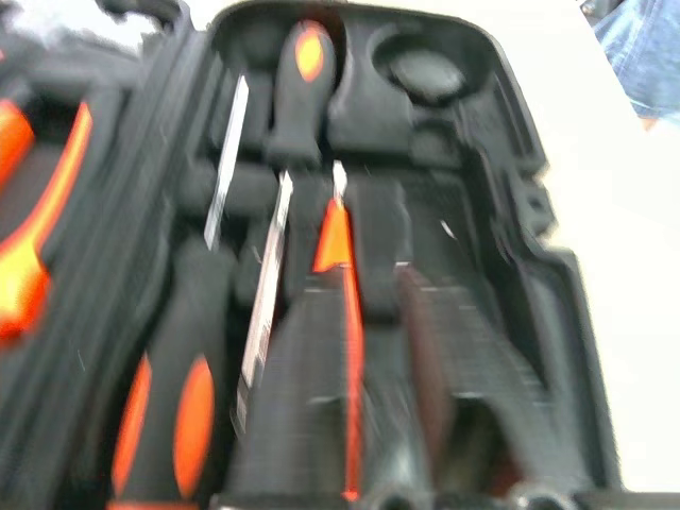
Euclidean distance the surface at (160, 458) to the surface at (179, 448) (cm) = 0.4
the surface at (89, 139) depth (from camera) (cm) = 14.3
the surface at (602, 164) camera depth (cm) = 20.1
